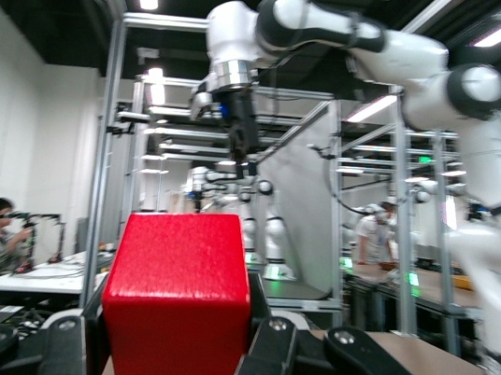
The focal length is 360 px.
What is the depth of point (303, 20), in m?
0.618
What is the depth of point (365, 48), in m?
0.706
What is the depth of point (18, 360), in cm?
10.4
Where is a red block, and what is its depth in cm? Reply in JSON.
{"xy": [176, 296], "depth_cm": 11.5}
